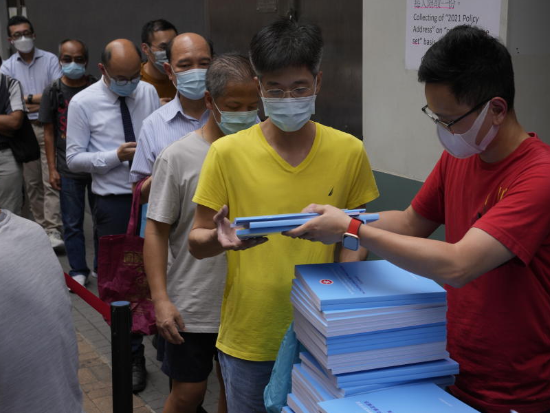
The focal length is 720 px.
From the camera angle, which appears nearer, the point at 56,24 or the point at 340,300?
the point at 340,300

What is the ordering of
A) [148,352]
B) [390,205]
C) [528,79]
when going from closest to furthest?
1. [528,79]
2. [390,205]
3. [148,352]

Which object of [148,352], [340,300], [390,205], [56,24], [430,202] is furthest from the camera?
[56,24]

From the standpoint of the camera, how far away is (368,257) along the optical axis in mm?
4592

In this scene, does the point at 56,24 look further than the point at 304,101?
Yes

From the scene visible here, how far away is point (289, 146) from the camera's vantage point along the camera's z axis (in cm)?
269

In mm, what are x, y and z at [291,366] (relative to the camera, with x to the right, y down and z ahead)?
(57, 538, 2436)

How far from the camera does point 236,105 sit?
10.5ft

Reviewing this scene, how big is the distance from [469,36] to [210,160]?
1.02 metres

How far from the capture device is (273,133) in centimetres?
269

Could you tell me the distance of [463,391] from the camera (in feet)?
7.48

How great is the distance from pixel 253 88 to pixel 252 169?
0.75 metres

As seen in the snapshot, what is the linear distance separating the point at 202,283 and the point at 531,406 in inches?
63.0

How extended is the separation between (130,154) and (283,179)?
264 cm

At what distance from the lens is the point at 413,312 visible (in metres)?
2.14

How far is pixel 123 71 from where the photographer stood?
5.20 metres

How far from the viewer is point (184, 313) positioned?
331 centimetres

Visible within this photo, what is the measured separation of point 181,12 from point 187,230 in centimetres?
541

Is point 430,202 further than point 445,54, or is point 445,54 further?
point 430,202

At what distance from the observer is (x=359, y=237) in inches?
84.5

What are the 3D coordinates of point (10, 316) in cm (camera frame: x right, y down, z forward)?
(-78, 32, 212)

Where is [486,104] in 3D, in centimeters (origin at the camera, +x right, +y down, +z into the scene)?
(63, -30, 215)

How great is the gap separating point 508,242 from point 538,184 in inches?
7.5
